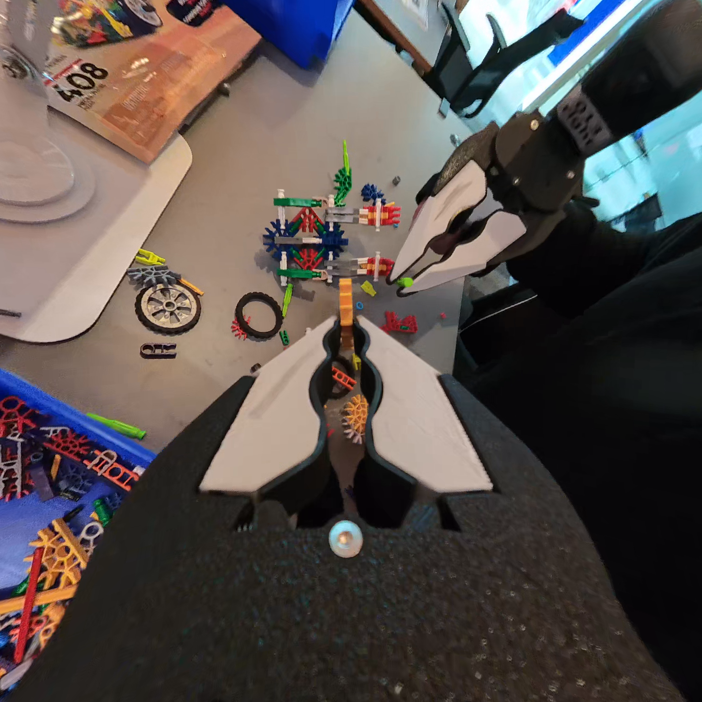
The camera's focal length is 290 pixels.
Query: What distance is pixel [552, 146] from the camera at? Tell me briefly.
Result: The depth of pixel [552, 146] is 0.209 metres.
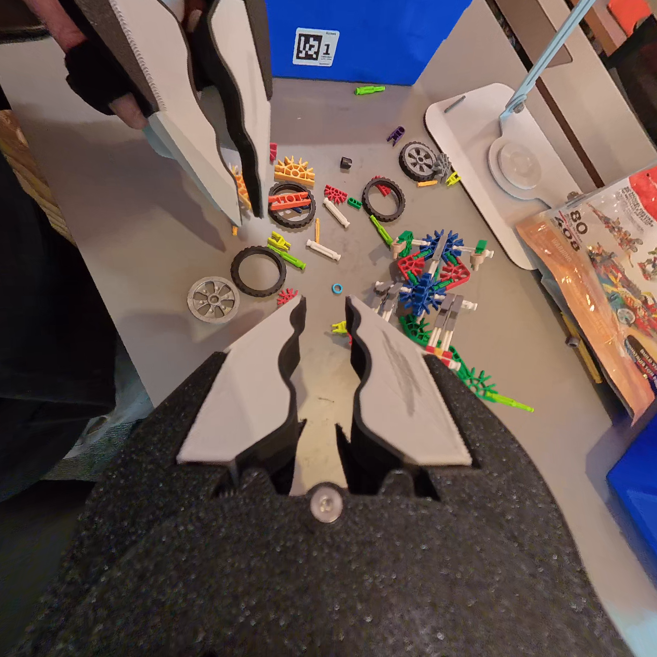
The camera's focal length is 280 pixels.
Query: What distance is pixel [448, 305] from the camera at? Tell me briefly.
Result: The depth of pixel [448, 305] is 0.216 metres.
